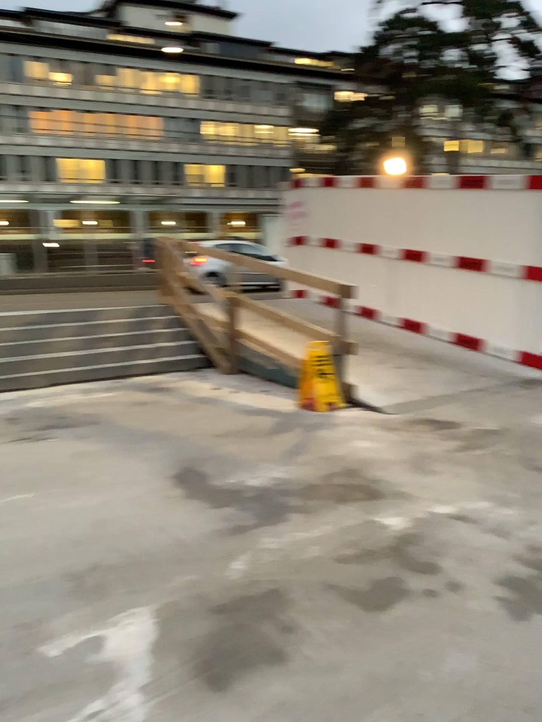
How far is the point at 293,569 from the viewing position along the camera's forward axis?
2.74 metres

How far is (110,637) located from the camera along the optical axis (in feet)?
7.54

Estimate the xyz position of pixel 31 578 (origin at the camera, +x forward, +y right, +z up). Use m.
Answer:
(2.71, -1.08, -1.02)

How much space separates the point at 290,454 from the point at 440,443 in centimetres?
112

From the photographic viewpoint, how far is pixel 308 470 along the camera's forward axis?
3.92 meters

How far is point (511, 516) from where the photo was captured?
3.26 meters

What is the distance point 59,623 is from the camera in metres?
2.39

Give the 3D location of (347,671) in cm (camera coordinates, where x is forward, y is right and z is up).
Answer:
(208, 27, -111)

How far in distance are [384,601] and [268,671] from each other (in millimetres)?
617

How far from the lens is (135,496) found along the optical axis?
3.56 meters

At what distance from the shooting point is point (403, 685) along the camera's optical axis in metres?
2.01

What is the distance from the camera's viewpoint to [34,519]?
10.8 ft

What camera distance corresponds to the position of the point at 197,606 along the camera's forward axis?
248cm

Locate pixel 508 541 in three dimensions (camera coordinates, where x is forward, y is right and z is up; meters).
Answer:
(2.99, 1.19, -0.94)

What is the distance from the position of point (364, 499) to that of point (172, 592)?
1.32 m

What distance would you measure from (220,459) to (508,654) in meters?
2.34

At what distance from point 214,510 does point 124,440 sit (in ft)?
4.72
